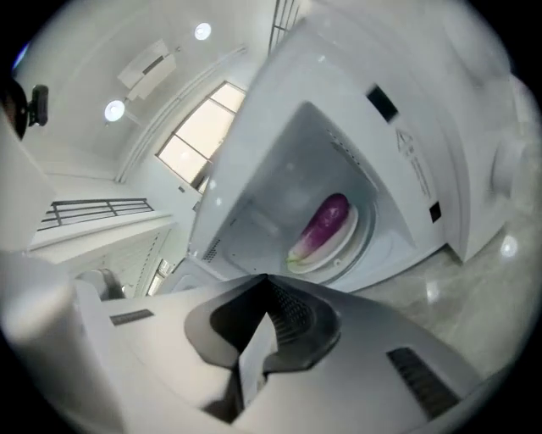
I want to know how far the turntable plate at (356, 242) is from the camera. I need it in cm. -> 17.8cm.
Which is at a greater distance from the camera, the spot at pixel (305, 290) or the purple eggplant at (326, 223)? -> The purple eggplant at (326, 223).
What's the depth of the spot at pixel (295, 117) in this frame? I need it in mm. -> 70mm.
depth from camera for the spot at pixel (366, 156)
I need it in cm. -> 7.1cm.
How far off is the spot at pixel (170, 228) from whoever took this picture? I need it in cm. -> 297.3cm.
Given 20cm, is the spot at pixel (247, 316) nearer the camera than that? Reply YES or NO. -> YES.
